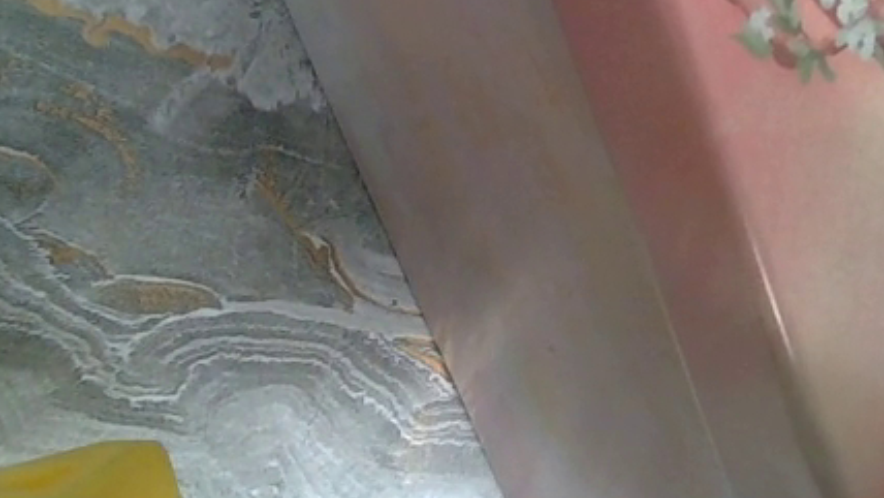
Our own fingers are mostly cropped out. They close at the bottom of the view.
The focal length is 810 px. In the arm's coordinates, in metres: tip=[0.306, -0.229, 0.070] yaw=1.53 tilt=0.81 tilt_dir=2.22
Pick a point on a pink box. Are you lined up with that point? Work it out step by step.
Pink box: at (765, 203)
Spot straight below the gripper: (365, 393)
Gap right in the image ≈ 0.002 m
Gap up in the image ≈ 0.032 m
Image right, in the arm's axes = (cos(yaw), sin(yaw)) = (cos(1.53), sin(1.53)) = (0.041, 0.999)
Image up, in the arm's axes = (-sin(yaw), cos(yaw)) = (-0.999, 0.041)
Move = gap right × image right + gap up × image up = 0.002 × (0.041, 0.999) + 0.032 × (-0.999, 0.041) = (-0.032, 0.003) m
Target = tip + move = (0.306, -0.229) + (-0.032, 0.003) = (0.274, -0.226) m
Length of the move = √((-0.032)² + 0.003²) = 0.032 m
Lined up (within 0.02 m)? 0.032 ≥ 0.02, so no
